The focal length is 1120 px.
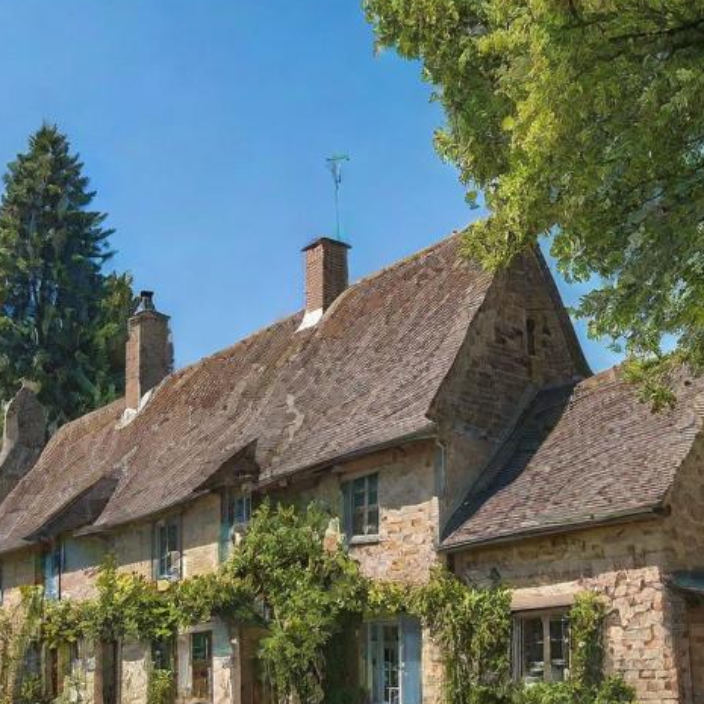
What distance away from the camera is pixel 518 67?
13.6 m

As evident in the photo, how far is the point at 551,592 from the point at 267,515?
21.1ft

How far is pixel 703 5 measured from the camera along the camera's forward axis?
41.0ft

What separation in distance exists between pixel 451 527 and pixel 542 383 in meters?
4.04

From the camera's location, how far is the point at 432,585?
17466mm

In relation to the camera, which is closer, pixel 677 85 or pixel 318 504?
pixel 677 85

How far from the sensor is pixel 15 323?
2078 inches

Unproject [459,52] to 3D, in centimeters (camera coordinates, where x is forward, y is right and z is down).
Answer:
(1588, 135, -391)

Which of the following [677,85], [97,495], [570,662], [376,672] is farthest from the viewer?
[97,495]

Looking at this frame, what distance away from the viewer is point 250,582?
20.7m

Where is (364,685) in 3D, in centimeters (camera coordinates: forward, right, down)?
(1858, 22, 559)

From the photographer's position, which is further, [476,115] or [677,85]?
[476,115]

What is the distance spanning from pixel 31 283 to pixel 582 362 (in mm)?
38858

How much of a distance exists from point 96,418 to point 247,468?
13163mm

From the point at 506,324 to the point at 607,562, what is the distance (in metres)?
5.98

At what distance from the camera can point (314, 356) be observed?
24.2 m

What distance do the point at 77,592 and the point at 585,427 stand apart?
1383 cm

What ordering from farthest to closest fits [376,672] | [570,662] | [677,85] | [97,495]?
[97,495]
[376,672]
[570,662]
[677,85]

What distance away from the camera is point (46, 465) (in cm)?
3405

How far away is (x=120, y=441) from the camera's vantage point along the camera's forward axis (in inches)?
1177

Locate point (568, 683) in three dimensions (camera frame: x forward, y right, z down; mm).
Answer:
(15143, 2865, 4438)

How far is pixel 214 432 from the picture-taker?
24.9m

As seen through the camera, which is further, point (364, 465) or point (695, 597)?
point (364, 465)
